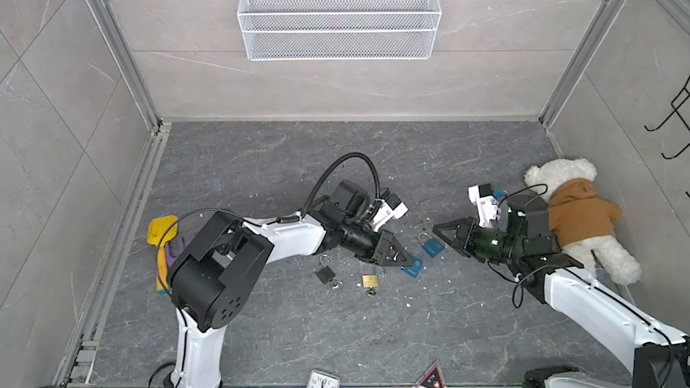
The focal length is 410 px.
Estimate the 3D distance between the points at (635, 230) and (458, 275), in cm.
42.4
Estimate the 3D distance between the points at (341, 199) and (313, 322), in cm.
28.5
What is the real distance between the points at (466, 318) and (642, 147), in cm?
54.5
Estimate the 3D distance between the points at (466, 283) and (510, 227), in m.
0.257
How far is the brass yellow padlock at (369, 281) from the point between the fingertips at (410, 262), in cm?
11.6
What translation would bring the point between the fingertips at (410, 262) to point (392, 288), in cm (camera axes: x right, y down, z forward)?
-2.9, 7.2, 5.9
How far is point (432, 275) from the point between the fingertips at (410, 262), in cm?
11.5
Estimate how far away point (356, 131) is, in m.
1.209
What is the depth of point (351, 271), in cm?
93.4
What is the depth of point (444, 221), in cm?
101.8
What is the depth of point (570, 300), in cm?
57.4
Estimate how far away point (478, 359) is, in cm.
81.9
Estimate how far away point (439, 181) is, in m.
1.094
